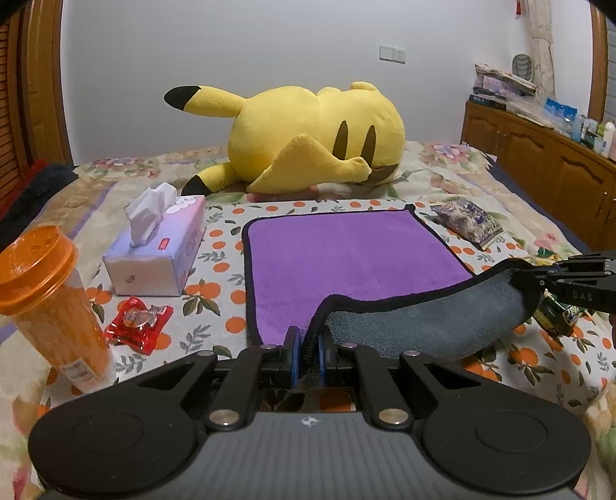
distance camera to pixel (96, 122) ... 1181 millimetres
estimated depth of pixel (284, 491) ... 38 millimetres
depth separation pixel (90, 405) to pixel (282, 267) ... 295 millimetres
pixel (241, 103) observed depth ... 501 millimetres
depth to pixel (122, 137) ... 1297 millimetres
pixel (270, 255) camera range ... 365 millimetres
